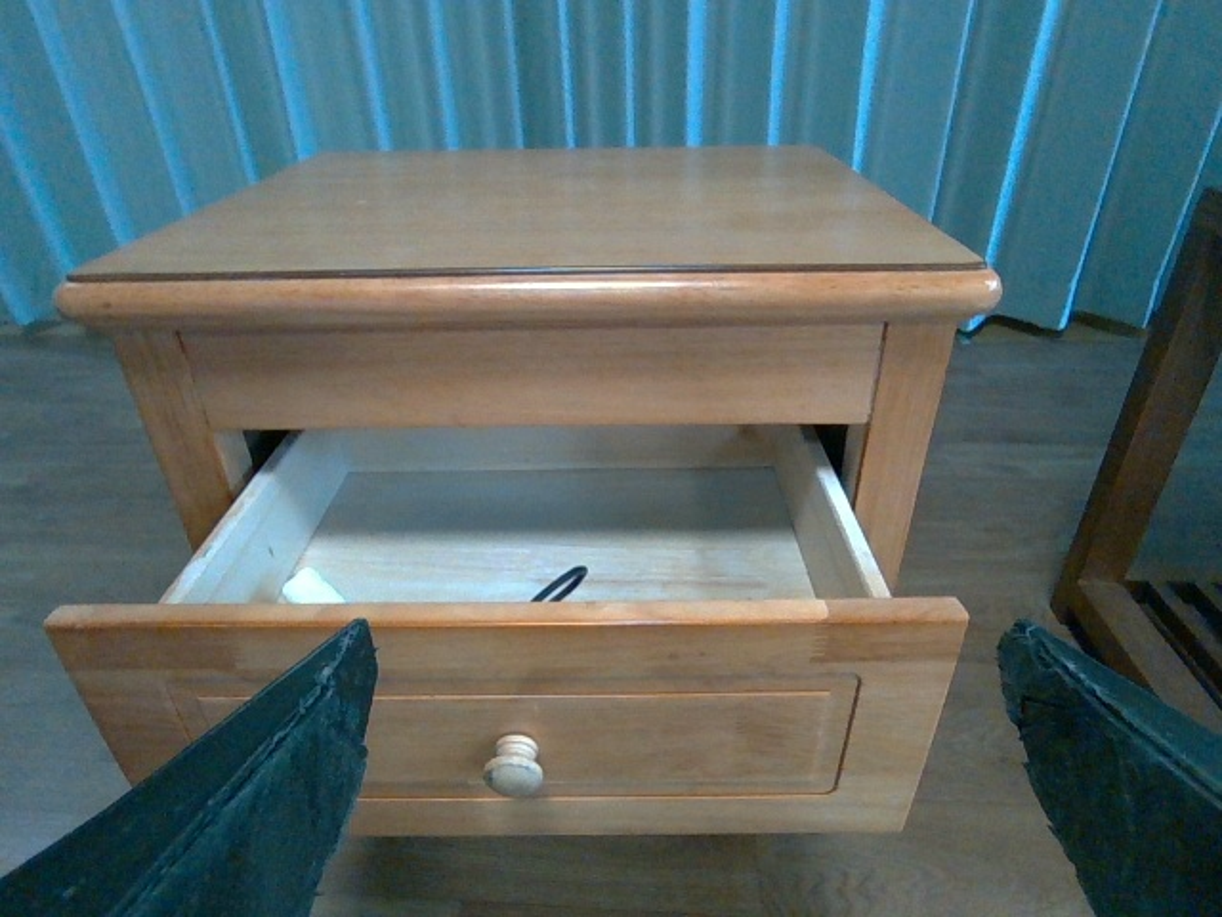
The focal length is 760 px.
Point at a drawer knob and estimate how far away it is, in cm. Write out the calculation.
Location: (516, 774)
Endpoints: (505, 735), (518, 797)
Size in pixels = √((518 − 505)² + (797 − 735)²) = 63 px
Real size ≈ 2.7 cm
Distance from the camera = focal length × real size ÷ size in pixels = 760 × 2.7 ÷ 63 = 32.6 cm
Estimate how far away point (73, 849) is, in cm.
6.2
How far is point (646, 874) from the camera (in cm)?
62.1
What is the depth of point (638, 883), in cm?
61.5
